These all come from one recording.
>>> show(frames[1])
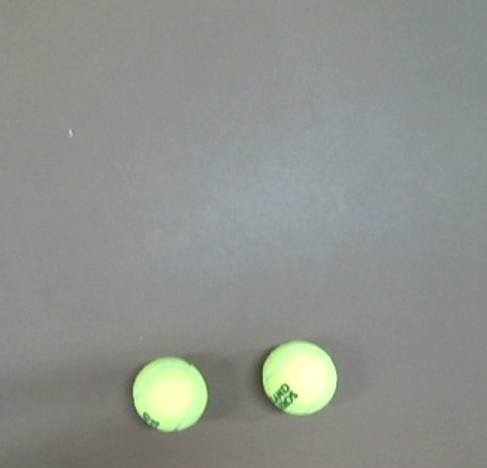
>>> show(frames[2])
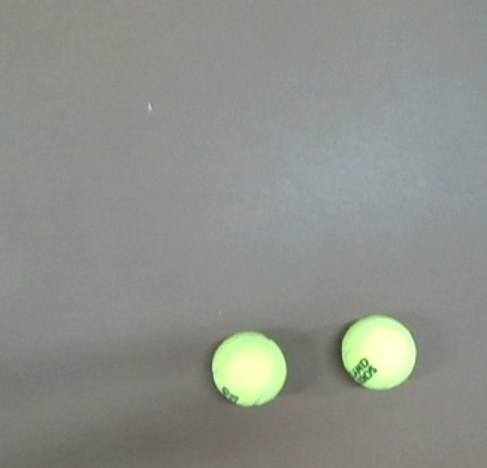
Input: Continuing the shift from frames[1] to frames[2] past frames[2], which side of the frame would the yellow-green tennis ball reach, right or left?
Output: right
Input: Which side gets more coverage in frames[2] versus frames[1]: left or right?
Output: left
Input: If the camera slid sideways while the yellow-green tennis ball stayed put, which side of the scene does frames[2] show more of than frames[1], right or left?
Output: left
